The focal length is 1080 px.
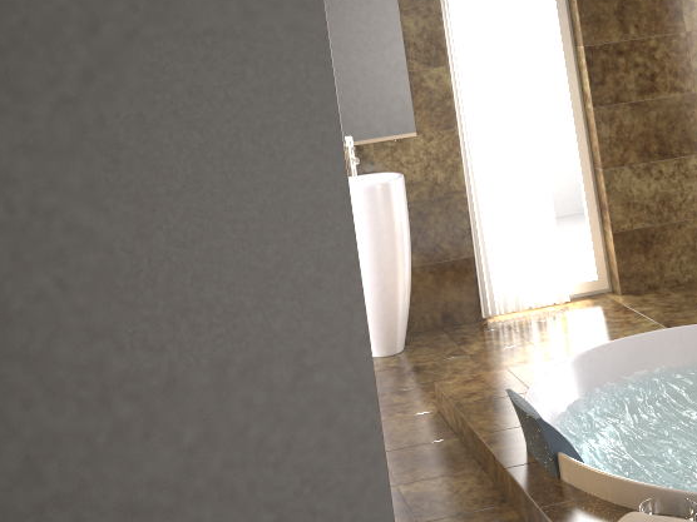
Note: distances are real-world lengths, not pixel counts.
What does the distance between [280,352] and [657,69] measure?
467 cm

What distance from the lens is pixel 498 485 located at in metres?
4.30

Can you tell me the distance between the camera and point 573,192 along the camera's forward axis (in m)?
9.08

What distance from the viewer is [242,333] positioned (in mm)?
2240

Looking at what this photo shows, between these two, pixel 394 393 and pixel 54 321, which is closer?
pixel 54 321

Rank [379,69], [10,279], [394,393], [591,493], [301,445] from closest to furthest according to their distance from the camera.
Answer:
[10,279], [301,445], [591,493], [394,393], [379,69]

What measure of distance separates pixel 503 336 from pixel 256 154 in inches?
160

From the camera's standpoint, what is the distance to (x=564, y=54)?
6309 millimetres

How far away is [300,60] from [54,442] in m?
0.86

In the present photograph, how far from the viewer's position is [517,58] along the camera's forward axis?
242 inches

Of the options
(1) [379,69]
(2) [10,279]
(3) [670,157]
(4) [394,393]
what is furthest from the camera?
(3) [670,157]

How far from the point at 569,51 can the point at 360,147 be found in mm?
1378

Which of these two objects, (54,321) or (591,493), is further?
(591,493)

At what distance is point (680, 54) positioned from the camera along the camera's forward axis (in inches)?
249

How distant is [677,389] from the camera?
4.76 meters

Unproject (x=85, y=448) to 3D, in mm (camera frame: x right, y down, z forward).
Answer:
(-501, 344, 2228)

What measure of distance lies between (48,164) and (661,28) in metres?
4.95

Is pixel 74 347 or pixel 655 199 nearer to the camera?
pixel 74 347

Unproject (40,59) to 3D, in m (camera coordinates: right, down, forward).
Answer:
(-0.60, -0.38, 2.07)

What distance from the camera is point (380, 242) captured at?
5759 millimetres

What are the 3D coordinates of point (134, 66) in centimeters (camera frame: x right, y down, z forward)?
(-42, -37, 211)

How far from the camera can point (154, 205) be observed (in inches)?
85.2

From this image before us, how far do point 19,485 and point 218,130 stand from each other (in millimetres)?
753
